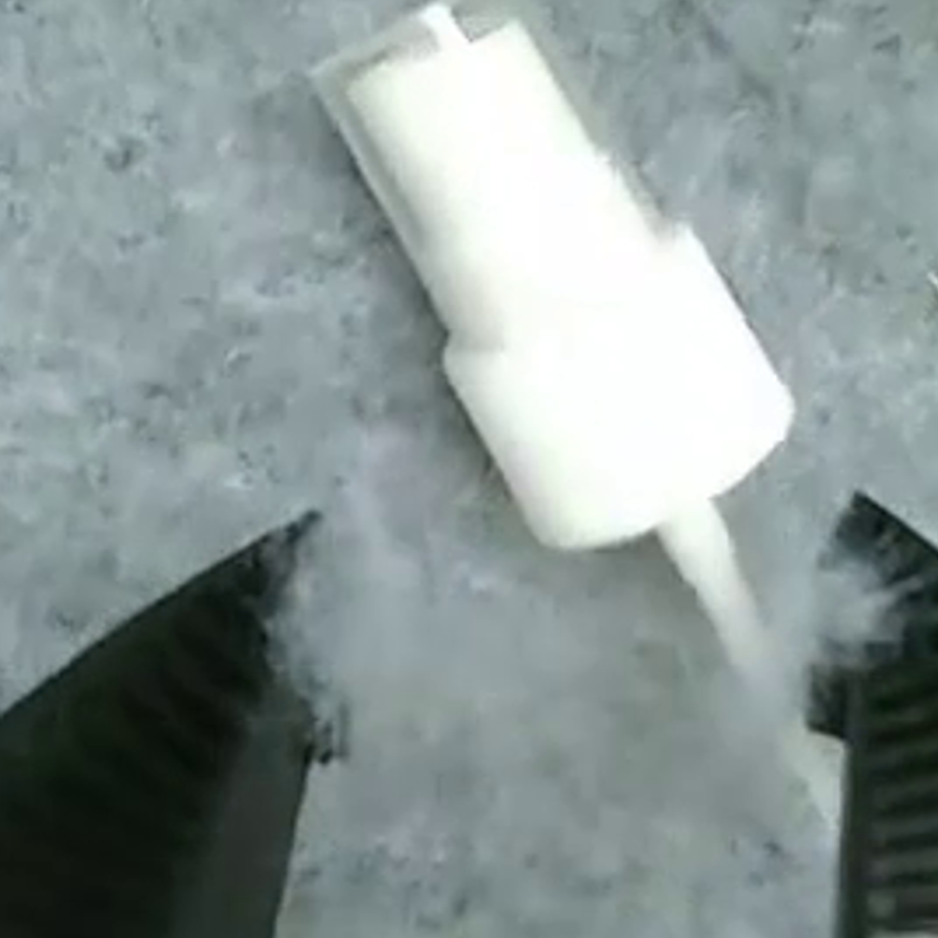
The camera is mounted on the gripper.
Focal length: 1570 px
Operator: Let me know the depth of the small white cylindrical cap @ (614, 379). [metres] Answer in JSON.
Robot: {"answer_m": 0.121}
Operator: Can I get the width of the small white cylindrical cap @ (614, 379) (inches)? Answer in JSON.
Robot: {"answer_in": 0.7}
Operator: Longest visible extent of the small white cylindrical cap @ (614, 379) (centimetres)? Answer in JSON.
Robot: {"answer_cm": 4.4}
